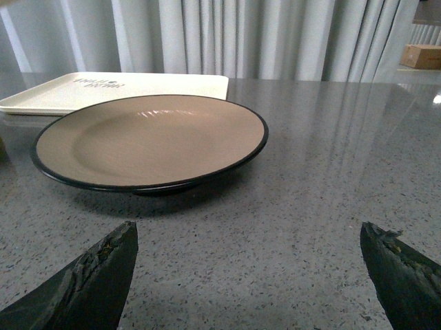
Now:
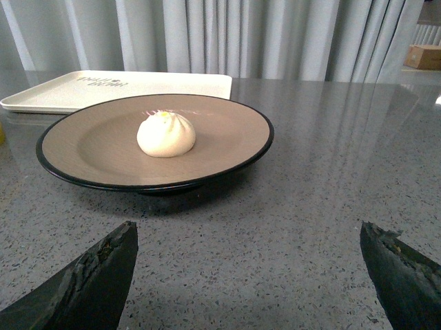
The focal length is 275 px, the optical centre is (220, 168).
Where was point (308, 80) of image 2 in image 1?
[304, 80]
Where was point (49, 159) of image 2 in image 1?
[43, 161]
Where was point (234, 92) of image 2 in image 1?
[231, 92]
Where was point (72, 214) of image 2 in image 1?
[67, 215]
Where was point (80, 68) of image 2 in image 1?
[77, 70]
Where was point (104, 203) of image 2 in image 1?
[99, 204]
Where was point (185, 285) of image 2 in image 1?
[179, 285]
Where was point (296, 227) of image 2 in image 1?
[291, 227]
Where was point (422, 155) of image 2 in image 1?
[417, 153]
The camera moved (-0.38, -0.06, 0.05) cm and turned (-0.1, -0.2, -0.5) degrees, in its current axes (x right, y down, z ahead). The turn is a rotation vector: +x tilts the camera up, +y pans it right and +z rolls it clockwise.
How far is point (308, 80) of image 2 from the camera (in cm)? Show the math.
Same point in image 1: (304, 80)
Lens distortion: small
Without the rotation = (304, 80) rotated by (0.1, 0.2, 0.5) degrees = (306, 80)
Disparity in x = 306 - 308 = -2 px, too small to triangulate
Depth ≈ 70.1 cm
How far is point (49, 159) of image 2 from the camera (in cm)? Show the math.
Same point in image 1: (43, 161)
Lens distortion: small
Without the rotation = (43, 161) rotated by (0.1, 0.2, 0.5) degrees = (44, 159)
Disparity in x = 44 - 49 = -5 px, too small to triangulate
Depth ≈ 21.1 cm
